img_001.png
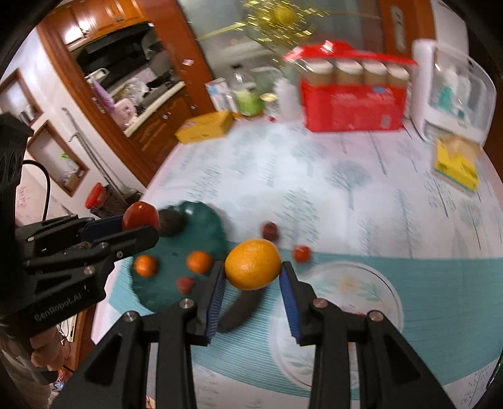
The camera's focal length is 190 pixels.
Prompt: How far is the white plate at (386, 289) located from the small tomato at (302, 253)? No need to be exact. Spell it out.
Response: fourteen centimetres

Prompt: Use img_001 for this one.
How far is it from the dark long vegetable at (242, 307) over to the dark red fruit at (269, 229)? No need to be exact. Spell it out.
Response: thirteen centimetres

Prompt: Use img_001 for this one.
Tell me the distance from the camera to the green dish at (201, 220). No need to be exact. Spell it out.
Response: thirty-seven centimetres

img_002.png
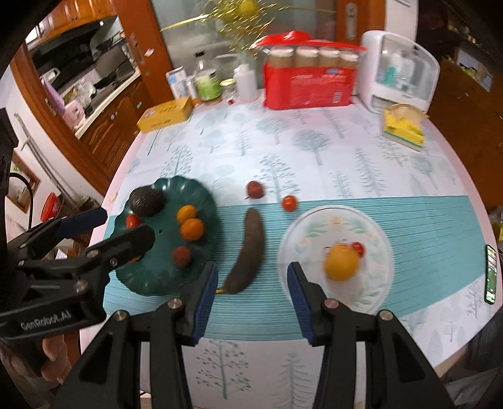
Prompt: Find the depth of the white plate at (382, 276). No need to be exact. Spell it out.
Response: twenty-five centimetres

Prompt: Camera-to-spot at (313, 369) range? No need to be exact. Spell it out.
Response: twenty centimetres

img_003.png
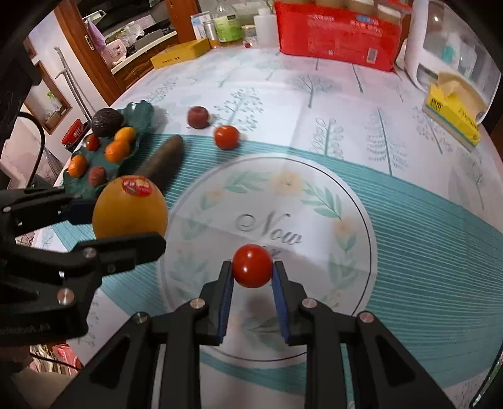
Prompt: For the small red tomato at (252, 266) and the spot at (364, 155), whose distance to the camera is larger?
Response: the spot at (364, 155)

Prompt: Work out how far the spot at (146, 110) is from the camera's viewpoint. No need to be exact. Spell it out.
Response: twenty-five centimetres

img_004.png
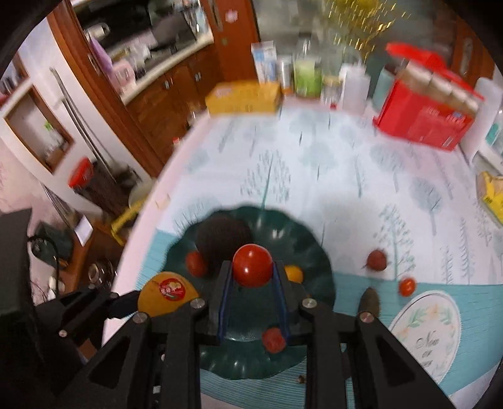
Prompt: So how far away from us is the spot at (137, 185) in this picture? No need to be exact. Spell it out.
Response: one hundred eighteen centimetres

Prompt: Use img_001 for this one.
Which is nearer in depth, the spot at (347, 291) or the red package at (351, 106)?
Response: the spot at (347, 291)

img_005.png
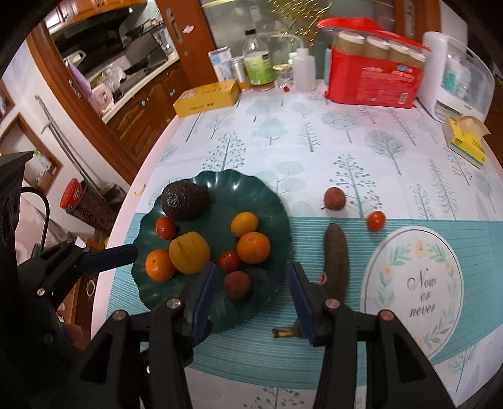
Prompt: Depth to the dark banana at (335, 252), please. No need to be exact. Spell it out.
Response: twenty centimetres

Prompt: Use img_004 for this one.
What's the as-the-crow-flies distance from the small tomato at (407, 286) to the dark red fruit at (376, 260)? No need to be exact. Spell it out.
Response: seven centimetres

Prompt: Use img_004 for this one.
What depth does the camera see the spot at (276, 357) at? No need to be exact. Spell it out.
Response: eighteen centimetres

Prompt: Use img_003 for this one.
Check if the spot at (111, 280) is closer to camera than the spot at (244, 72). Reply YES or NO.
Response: YES

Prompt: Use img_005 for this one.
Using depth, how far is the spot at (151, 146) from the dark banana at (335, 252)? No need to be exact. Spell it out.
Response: one hundred forty-eight centimetres

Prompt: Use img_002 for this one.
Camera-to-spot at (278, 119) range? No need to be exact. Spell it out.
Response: forty-six centimetres

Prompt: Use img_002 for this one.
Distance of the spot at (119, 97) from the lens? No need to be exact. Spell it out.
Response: one hundred nine centimetres

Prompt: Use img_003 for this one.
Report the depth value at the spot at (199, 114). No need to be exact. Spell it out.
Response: twenty-one centimetres

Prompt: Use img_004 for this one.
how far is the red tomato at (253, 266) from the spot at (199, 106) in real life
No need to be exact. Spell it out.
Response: one hundred sixty-one centimetres

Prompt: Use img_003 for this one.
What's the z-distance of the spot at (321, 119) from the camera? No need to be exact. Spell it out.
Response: twenty-one centimetres

